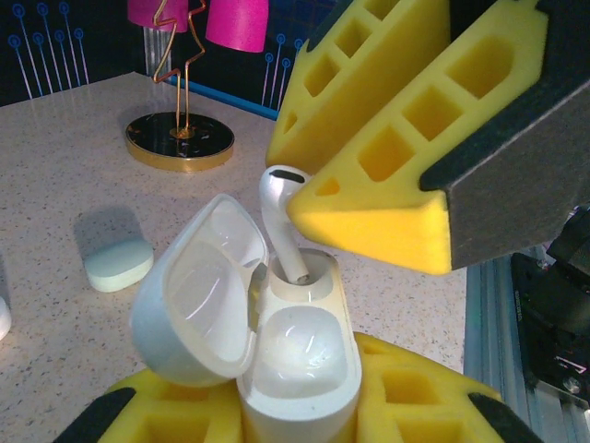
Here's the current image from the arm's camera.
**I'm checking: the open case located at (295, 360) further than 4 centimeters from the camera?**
Yes.

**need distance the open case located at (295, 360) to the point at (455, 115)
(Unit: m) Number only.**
0.051

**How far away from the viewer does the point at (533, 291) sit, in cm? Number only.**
38.6

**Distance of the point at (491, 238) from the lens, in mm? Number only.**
75

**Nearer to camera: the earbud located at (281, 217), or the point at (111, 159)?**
earbud located at (281, 217)

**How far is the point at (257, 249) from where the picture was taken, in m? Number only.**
0.089

